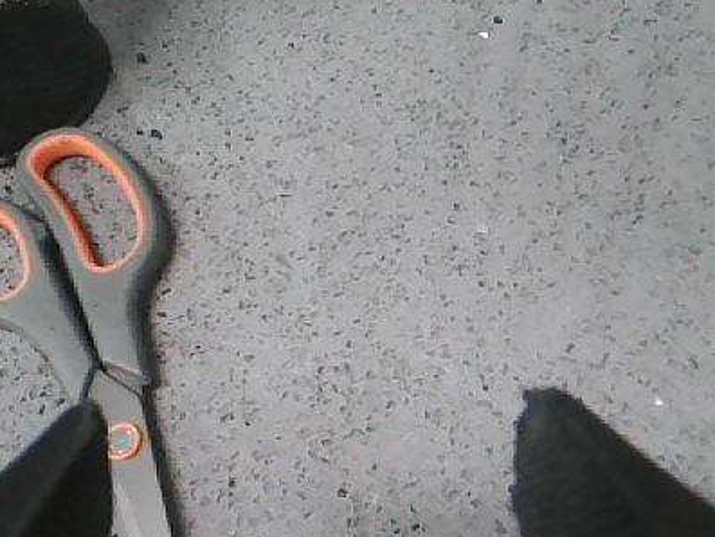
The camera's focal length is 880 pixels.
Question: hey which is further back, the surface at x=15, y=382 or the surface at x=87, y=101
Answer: the surface at x=87, y=101

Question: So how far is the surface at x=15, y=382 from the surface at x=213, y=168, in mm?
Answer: ~95 millimeters

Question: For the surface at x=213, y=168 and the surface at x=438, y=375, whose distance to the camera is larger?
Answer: the surface at x=213, y=168

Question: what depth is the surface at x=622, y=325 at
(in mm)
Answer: ~255 millimeters

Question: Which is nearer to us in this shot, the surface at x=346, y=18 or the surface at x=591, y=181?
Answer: the surface at x=591, y=181

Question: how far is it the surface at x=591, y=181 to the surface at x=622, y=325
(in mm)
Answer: ~51 millimeters

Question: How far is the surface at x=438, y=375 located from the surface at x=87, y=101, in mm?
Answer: ~168 millimeters

